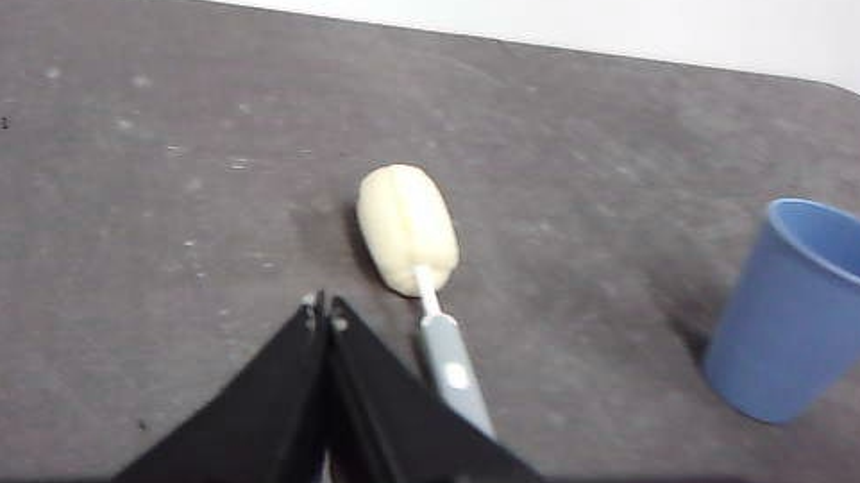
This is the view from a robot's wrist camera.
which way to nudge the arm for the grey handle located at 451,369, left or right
right
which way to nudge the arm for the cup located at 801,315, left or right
right
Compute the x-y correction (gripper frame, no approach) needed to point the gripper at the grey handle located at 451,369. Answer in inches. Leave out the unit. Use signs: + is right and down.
2.5, 6.5
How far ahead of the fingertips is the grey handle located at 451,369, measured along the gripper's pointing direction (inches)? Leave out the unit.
8.9
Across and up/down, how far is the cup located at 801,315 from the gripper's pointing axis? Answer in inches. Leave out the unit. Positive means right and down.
9.5, 5.8
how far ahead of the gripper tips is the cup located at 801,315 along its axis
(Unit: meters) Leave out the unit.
0.246
